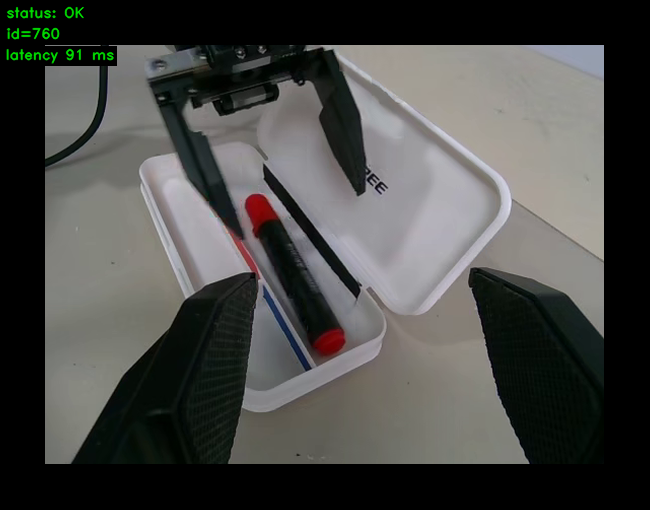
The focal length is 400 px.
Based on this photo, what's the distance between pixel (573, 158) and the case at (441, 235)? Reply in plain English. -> Straight-line distance, pixel (573, 158) to the case at (441, 235): 274 mm.
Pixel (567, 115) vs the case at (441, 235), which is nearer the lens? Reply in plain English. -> Of the two, pixel (567, 115) and the case at (441, 235), the one nearest the camera is the case at (441, 235).
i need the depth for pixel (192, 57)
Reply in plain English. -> As far as I can tell, pixel (192, 57) is 180 mm from the camera.
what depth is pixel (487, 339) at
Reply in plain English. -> The z-distance from the camera to pixel (487, 339) is 94 mm.
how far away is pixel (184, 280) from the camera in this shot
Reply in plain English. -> The depth of pixel (184, 280) is 237 mm.
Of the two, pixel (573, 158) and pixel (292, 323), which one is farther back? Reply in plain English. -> In terms of distance to the camera, between pixel (573, 158) and pixel (292, 323) the larger belongs to pixel (573, 158).
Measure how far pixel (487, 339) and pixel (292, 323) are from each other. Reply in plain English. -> Going straight from pixel (487, 339) to pixel (292, 323) covers 148 mm.
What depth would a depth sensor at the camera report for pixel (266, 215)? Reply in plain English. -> The camera depth at pixel (266, 215) is 266 mm.
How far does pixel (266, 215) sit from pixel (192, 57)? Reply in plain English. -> The estimated distance from pixel (266, 215) to pixel (192, 57) is 109 mm.
